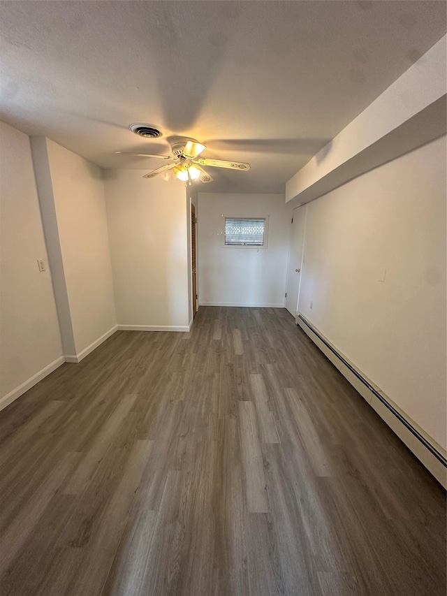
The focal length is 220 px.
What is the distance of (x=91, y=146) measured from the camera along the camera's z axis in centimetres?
224

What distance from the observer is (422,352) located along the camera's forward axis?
4.84ft

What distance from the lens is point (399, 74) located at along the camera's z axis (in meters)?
1.22

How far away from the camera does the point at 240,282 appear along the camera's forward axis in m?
4.77

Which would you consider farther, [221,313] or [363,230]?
[221,313]

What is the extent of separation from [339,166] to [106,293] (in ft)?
10.6

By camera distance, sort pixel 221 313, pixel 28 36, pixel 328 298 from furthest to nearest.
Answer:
pixel 221 313 > pixel 328 298 > pixel 28 36

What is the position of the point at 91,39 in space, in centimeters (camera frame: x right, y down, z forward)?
(-64, -126, 106)

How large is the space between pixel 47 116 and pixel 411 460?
371 cm

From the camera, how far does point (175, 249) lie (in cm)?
323

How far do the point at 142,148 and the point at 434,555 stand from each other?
356 centimetres

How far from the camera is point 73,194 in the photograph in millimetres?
2465

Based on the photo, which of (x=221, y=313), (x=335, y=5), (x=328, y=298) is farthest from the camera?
(x=221, y=313)

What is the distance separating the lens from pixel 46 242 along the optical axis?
2.28m

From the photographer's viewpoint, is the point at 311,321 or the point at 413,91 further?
the point at 311,321

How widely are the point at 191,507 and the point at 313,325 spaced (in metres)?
2.66

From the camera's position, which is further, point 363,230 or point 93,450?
point 363,230

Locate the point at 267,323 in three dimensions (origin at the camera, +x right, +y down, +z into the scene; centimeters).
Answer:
(80, 47, 396)

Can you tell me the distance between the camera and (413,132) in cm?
134

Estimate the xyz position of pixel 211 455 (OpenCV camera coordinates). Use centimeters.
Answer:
(-8, 109, 150)

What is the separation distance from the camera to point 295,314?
13.6 ft

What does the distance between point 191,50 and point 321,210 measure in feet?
8.20

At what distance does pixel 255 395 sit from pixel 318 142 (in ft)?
8.16
